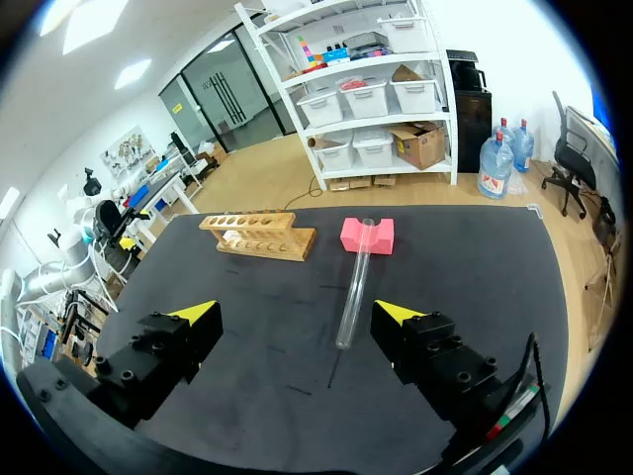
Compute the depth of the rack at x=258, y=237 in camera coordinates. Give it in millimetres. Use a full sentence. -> From the viewpoint of this photo, the rack at x=258, y=237 is 428 mm away.
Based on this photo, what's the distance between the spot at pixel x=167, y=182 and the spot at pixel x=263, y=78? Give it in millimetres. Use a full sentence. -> The spot at pixel x=167, y=182 and the spot at pixel x=263, y=78 sit about 2501 mm from each other.
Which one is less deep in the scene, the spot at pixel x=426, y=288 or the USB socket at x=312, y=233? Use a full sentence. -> This image doesn't seem to have a USB socket in it.
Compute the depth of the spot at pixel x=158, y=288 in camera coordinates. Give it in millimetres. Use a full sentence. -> The camera's distance to the spot at pixel x=158, y=288 comes out to 473 mm.
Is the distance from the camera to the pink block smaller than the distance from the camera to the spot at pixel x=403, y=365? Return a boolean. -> False
